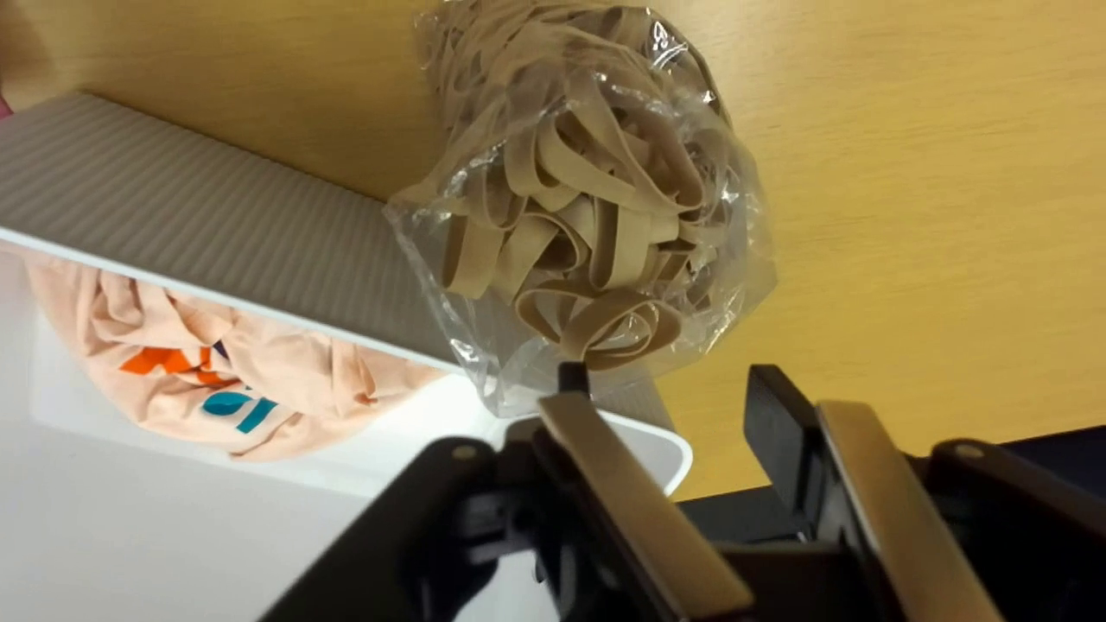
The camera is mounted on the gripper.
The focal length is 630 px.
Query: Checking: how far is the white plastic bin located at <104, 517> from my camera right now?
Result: 45.2 cm
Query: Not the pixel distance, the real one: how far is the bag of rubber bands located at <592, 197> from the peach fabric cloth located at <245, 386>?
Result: 31.6 cm
